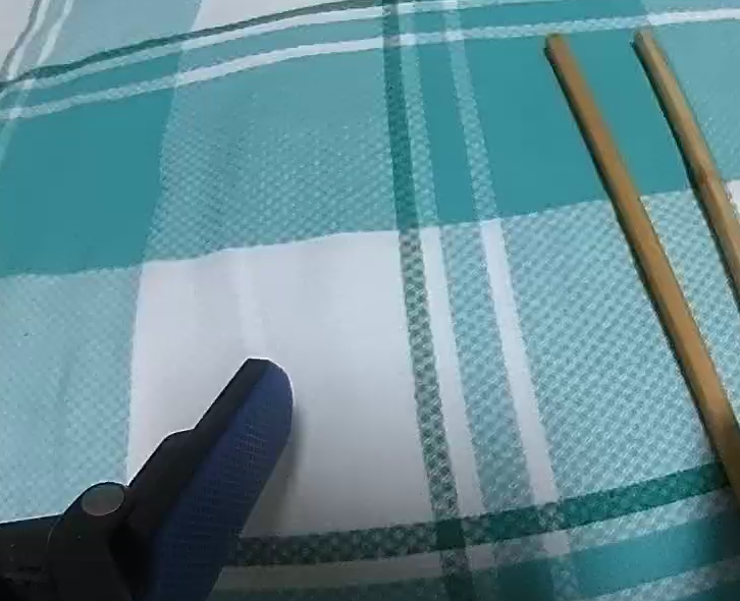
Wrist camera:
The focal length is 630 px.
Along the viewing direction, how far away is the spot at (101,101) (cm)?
20.6
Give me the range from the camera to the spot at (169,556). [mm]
79
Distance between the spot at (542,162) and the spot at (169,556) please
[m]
0.137
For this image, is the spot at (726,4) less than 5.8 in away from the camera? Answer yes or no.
No
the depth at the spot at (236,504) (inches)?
4.0
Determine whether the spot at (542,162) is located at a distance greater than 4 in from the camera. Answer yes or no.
Yes
